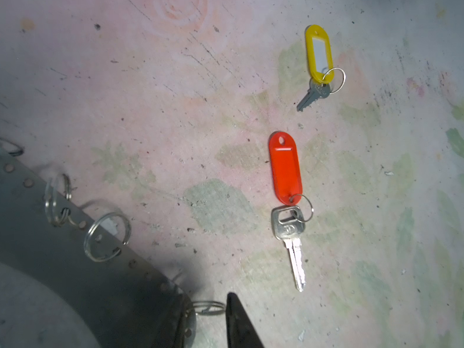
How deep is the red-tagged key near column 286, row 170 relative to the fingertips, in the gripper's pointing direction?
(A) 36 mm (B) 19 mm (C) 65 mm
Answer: (C)
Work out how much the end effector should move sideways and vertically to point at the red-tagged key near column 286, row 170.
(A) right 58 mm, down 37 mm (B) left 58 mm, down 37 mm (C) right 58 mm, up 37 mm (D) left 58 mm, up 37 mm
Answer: (C)
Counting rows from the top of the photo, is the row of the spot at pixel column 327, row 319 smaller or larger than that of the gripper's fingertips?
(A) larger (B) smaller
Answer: (A)
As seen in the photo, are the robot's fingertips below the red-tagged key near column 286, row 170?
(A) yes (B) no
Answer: (A)
